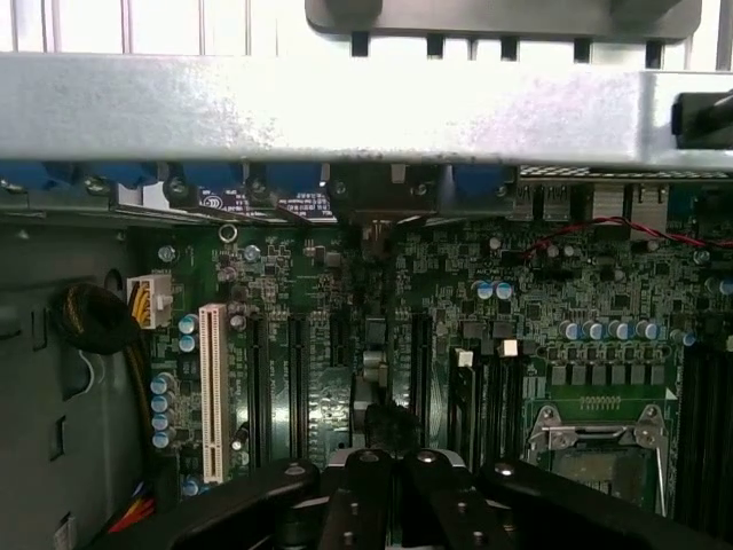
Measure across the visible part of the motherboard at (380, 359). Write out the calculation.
Actual span ≈ 27.6 cm
Endpoints: (152, 351), (689, 371)
Apparent span = sqrt((689 - 152)^2 + (371 - 351)^2) = 537 px
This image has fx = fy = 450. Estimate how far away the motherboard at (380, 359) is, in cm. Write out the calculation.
Depth = focal length * actual span / apparent span = 450 * 27.6 / 537 = 23.1 cm
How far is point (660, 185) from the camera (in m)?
0.195
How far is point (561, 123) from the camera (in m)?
0.074
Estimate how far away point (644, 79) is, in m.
0.074
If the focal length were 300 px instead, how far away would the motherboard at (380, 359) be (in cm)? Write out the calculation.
Depth = focal length * actual span / apparent span = 300 * 27.6 / 537 = 15.4 cm
